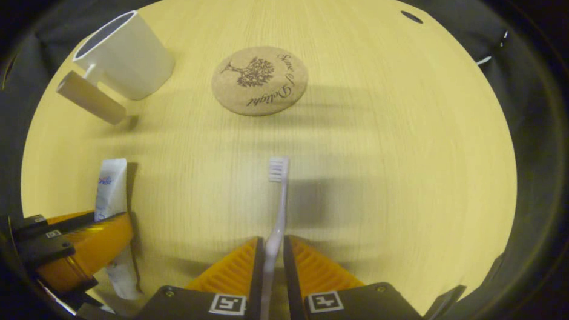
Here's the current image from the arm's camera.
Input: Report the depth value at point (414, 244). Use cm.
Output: 13.2 cm
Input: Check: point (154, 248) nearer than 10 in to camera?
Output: yep
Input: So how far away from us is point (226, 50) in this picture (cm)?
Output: 17.2 cm
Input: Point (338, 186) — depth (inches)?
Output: 5.6 in
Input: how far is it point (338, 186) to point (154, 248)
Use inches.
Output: 6.4 in
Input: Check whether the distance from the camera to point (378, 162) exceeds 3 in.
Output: yep
